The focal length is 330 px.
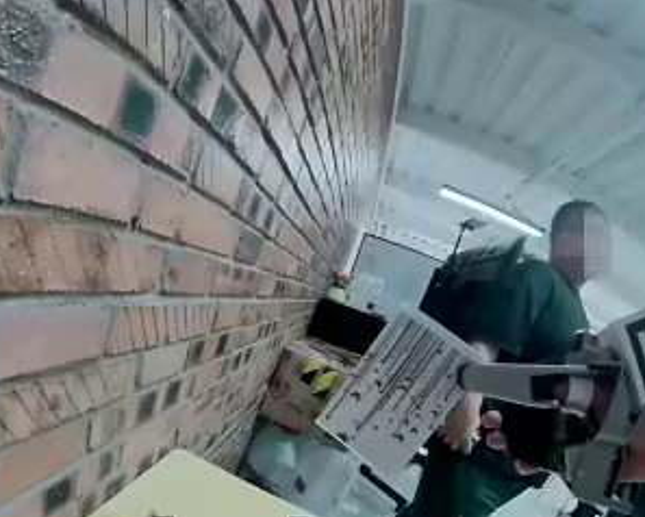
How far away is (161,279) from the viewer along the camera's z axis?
0.32 metres

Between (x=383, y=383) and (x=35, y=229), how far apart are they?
0.30 meters

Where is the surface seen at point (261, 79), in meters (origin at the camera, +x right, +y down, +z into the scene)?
(-0.065, -0.229, 0.416)

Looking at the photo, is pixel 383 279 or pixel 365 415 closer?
pixel 365 415

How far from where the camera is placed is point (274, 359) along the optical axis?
3.809 feet

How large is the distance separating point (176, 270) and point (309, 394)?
102.1 centimetres

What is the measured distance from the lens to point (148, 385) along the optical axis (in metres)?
0.34

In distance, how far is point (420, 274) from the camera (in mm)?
2996

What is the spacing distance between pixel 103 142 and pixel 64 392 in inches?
7.96

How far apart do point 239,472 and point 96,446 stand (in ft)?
4.12

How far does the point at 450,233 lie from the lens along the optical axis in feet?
15.57

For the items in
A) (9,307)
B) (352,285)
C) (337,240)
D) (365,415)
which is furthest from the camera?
(352,285)

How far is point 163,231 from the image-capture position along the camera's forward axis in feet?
0.99

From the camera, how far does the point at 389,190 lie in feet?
14.97

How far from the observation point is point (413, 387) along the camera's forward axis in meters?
0.28

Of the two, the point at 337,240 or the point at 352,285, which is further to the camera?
the point at 352,285

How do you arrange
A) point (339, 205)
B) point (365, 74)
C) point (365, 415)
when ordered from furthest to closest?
point (339, 205) → point (365, 74) → point (365, 415)

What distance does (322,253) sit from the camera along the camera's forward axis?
1400mm

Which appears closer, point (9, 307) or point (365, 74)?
point (9, 307)

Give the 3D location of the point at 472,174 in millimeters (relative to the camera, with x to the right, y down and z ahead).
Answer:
(1649, -959, 3806)

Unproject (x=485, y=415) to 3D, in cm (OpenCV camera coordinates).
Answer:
(15.4, 13.0, 27.4)

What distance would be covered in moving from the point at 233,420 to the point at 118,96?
0.88 m

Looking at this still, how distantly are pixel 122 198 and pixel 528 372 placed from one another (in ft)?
1.13
